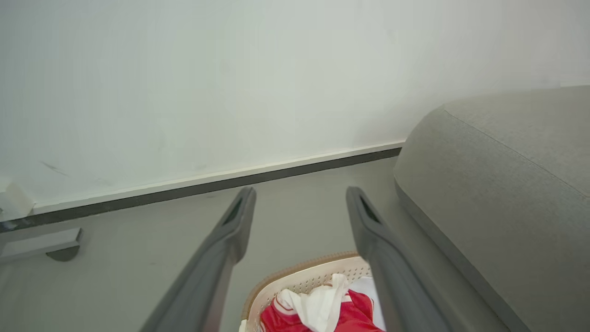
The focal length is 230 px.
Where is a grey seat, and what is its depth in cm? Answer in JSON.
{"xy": [492, 166], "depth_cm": 39.6}
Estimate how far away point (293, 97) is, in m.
0.63
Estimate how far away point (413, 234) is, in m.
0.63
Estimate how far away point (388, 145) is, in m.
0.87
